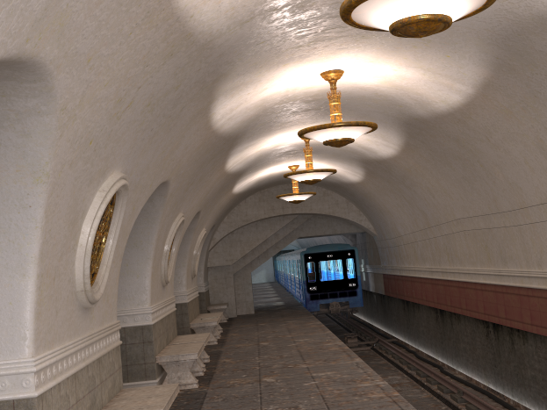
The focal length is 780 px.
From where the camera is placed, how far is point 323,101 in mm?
11584

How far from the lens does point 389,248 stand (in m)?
22.8

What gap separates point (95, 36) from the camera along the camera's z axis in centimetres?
450

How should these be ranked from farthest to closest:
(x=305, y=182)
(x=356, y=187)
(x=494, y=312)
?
(x=356, y=187) > (x=305, y=182) > (x=494, y=312)

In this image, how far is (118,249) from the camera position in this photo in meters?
8.32

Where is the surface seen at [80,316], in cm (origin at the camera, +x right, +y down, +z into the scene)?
(-166, 95, 678)

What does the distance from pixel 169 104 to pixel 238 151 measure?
633 centimetres

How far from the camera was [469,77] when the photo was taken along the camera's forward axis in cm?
893

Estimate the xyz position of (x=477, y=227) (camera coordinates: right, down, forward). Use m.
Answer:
(3.57, 0.40, 13.54)

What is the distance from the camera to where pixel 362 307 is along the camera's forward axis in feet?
103

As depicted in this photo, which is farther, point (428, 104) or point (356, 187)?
point (356, 187)

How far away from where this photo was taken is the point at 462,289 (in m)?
15.4

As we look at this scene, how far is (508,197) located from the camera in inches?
447

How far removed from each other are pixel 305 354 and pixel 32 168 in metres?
9.72

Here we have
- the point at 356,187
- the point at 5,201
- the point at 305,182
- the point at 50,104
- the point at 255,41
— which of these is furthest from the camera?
the point at 356,187

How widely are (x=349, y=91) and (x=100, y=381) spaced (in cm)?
552

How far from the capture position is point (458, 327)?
1631cm

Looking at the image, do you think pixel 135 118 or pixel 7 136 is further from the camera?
pixel 135 118

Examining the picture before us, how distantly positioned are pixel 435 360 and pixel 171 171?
10921 mm

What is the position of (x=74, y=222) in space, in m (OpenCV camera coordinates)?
(-1.55, 0.14, 6.14)

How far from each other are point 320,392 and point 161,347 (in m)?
3.17

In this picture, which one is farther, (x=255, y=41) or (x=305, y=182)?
(x=305, y=182)

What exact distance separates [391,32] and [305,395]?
20.0 feet
